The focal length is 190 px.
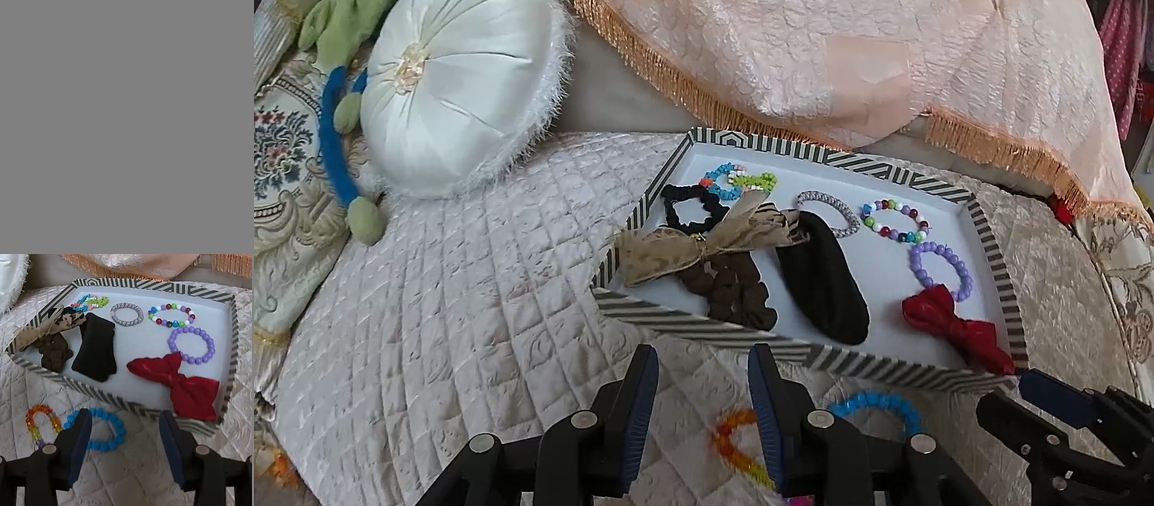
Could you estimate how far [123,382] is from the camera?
22.9 cm

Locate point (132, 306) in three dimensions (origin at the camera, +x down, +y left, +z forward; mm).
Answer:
(-127, -12, 306)

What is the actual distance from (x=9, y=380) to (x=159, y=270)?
1.191ft

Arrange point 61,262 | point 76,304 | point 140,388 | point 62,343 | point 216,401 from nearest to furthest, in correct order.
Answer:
1. point 216,401
2. point 140,388
3. point 62,343
4. point 76,304
5. point 61,262

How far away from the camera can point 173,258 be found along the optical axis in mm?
297

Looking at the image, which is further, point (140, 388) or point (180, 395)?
point (140, 388)

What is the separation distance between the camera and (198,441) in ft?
0.572

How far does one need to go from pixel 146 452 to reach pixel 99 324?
0.569ft

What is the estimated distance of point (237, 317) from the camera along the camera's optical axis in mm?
212

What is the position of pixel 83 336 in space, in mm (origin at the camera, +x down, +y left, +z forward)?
(-58, 56, 238)

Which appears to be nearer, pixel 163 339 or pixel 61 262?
pixel 163 339

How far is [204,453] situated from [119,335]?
231 mm

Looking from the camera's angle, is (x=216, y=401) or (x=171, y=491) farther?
(x=216, y=401)

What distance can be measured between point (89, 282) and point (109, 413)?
0.288 metres

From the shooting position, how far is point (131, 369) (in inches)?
8.18

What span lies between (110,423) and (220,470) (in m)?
0.151

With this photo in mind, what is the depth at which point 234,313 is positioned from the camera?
224 mm

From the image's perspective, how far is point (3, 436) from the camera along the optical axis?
0.691 ft

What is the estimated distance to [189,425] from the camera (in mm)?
164

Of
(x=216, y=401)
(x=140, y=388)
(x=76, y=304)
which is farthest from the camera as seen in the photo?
(x=76, y=304)

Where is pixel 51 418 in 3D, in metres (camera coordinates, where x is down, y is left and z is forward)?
(0.049, 0.091, 0.215)

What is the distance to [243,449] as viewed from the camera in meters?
0.157

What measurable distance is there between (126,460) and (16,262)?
50.7cm
